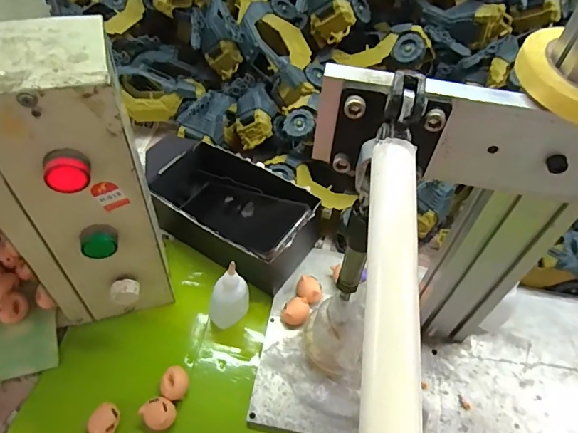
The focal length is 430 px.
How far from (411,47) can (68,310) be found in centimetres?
49.2

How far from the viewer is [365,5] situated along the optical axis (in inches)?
22.39

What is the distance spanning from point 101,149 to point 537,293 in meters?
0.484

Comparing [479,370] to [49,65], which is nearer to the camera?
[49,65]

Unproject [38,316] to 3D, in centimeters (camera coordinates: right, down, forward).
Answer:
(-25.4, 10.1, 43.6)

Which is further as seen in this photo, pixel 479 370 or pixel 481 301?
pixel 479 370

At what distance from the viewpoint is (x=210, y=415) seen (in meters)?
0.403

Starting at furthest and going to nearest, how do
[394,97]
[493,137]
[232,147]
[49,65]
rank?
[232,147]
[49,65]
[493,137]
[394,97]

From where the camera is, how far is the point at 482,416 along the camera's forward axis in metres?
0.414

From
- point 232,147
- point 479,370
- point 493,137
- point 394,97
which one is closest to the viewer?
point 394,97

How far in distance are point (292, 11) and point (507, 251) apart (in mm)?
431

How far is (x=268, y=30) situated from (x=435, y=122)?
16.21 inches

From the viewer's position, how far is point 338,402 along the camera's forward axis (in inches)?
16.01

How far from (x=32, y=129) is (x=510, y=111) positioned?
0.278 m

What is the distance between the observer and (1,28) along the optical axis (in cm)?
28.2

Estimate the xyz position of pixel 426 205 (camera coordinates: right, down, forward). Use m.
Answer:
(0.161, -0.013, 0.505)

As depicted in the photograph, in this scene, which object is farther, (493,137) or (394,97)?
(493,137)

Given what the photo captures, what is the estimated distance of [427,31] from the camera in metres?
0.540

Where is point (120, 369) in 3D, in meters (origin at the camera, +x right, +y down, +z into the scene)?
(-0.167, 0.152, 0.428)

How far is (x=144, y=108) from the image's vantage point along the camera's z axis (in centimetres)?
60.3

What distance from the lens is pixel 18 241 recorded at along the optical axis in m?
0.338

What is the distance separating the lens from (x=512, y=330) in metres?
0.471

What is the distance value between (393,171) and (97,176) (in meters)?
0.217
